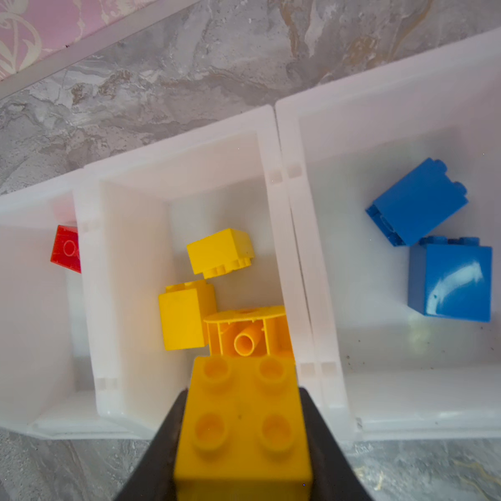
- If the wrist camera rolled 180 degrees about its lens axis, on which side of the yellow brick near <188, 299> would the small blue brick near <417, 204> appear, left or right?
= left
- Suppose a calibration error shifted a marker from the small blue brick near <417, 204> to the yellow brick near <188, 299>. In which direction is the shift, right or left?
= left
- If the camera may only move in a straight line, which of the yellow brick near <188, 299> or the yellow lego near <241, 453> is the shorter trip to bump?
= the yellow lego
- Suppose a laser rangefinder on the camera measures both. Which reflection returns later, the yellow lego near <241, 453> or the yellow brick near <188, 299>?
= the yellow brick
